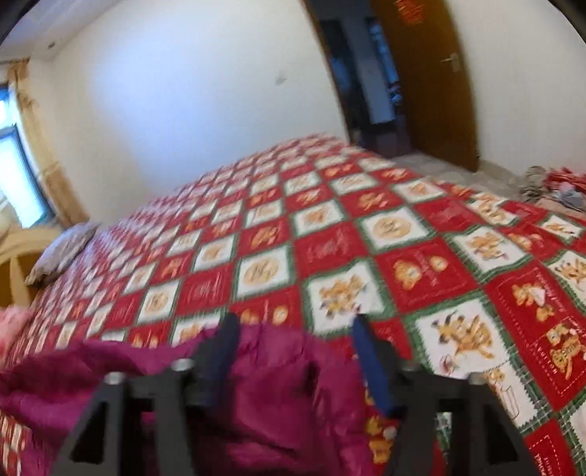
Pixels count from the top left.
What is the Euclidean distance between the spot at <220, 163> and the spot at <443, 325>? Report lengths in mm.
approx. 2130 millimeters
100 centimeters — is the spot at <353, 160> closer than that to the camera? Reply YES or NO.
YES
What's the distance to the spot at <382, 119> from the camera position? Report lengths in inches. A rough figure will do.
approx. 142 inches
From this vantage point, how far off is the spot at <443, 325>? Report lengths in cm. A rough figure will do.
approx. 17 centimeters
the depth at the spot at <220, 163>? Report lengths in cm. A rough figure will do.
approx. 202 centimeters
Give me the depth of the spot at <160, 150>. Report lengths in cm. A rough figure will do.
approx. 183 centimeters
